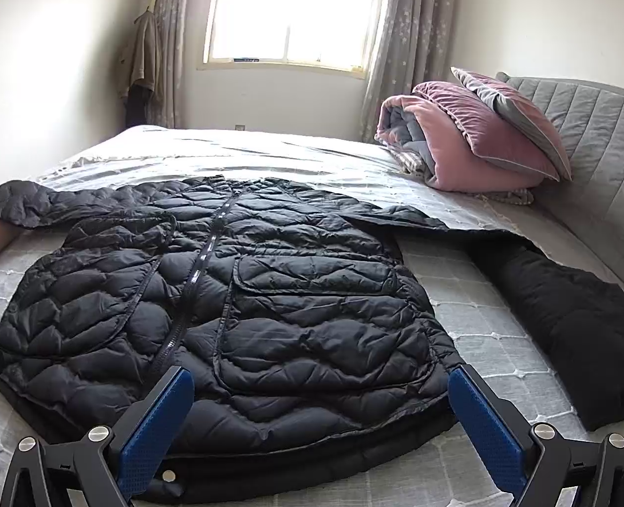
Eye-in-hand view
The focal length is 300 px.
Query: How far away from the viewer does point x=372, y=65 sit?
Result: 206.0 cm.
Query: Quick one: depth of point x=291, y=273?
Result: 35.4 cm.
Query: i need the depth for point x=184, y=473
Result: 15.9 cm.
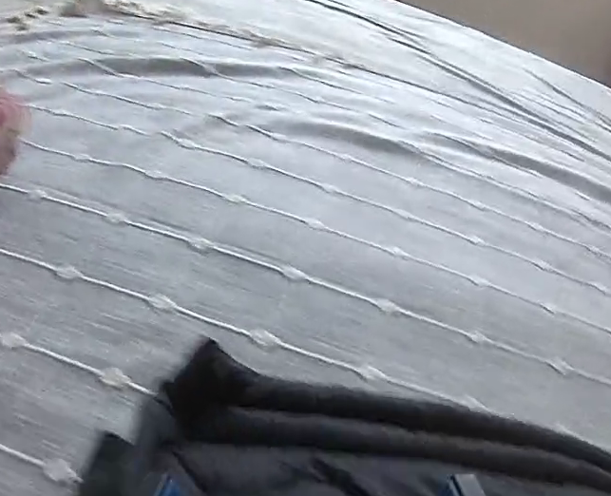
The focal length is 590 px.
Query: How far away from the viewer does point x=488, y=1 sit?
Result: 209.5 cm.
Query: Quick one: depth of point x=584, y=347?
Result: 41.6 cm.
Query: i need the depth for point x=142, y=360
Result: 31.2 cm.
